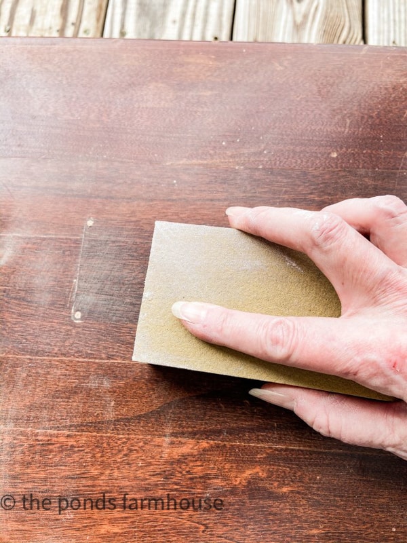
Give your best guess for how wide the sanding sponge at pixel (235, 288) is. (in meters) It's about 0.066 meters across.
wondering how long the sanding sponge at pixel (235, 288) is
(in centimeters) Looks like 12.7 centimeters.
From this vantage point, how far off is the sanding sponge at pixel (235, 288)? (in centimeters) The sanding sponge at pixel (235, 288) sits about 26.2 centimeters away.
